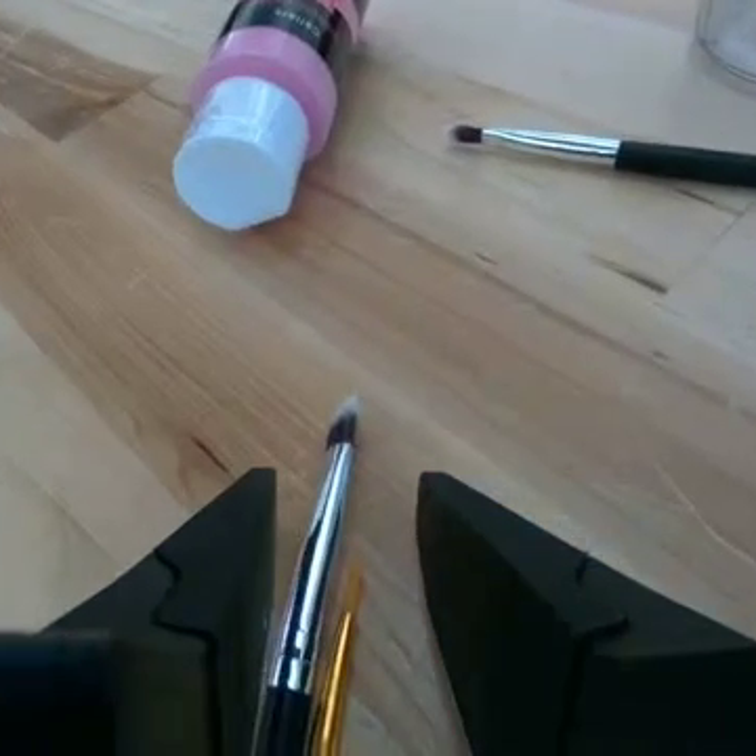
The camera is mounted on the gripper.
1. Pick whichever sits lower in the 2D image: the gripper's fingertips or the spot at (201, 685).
the spot at (201, 685)
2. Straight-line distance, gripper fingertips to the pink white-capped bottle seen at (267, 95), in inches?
3.6
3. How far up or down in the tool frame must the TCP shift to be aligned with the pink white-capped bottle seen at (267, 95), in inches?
2.4 up
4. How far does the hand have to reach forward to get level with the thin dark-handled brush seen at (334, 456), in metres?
0.015
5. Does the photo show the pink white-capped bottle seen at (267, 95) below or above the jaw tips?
above
